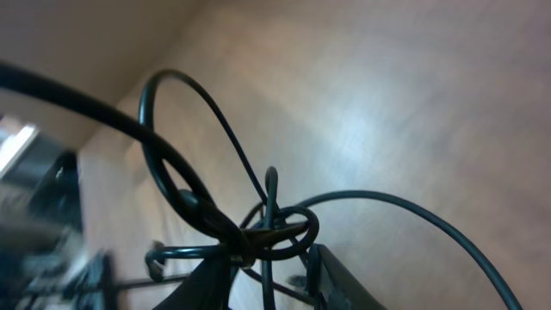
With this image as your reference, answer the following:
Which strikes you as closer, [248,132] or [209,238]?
[209,238]

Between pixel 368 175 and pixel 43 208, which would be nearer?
pixel 368 175

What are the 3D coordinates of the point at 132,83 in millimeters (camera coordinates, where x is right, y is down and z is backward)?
(-353, -177, -698)

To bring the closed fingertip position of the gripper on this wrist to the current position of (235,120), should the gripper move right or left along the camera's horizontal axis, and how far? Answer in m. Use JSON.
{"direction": "left", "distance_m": 0.055}

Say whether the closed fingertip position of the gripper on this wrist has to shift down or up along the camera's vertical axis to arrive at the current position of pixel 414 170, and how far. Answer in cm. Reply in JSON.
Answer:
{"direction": "up", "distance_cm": 2.1}

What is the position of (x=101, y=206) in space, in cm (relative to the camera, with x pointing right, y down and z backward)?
(-32.6, 9.8, -52.7)

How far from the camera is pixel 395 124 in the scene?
0.896 feet

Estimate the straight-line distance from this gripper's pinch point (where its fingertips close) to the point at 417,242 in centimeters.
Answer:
17.5

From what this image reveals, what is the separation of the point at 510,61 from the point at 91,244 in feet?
2.062

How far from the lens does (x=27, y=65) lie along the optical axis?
0.576 meters

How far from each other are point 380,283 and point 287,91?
253 millimetres

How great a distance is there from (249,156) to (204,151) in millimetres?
92

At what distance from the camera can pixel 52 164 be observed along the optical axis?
1.864m

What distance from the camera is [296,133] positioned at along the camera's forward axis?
0.338 m

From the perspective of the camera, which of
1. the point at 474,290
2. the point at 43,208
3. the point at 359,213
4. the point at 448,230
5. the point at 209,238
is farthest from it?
the point at 43,208

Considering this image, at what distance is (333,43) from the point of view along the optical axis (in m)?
0.368

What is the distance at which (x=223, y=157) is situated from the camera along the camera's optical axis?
0.393 m

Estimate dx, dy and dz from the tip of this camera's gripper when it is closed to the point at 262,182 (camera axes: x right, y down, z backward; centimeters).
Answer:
(-1.2, -0.1, -24.0)

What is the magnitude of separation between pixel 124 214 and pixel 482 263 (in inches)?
19.17

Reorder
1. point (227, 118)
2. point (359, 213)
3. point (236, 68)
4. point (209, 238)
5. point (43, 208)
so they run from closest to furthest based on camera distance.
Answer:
1. point (359, 213)
2. point (209, 238)
3. point (227, 118)
4. point (236, 68)
5. point (43, 208)

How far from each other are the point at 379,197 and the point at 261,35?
34.5 cm

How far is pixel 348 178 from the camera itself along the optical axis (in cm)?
27.6

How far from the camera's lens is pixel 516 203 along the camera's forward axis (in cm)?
19.8

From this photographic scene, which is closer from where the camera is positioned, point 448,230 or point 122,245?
point 448,230

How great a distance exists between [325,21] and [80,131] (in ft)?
2.116

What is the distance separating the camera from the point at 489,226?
0.201 metres

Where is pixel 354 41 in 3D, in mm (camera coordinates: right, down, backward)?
(103, -142, -350)
